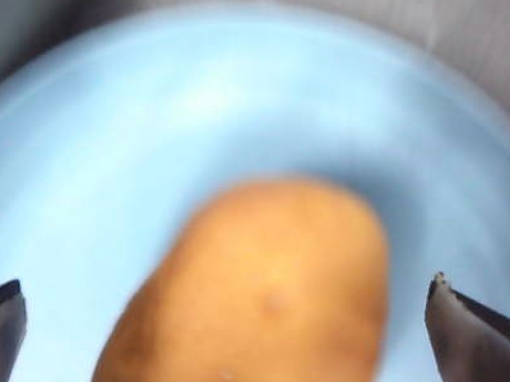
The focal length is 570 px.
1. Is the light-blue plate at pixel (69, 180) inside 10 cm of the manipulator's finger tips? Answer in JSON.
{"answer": true}
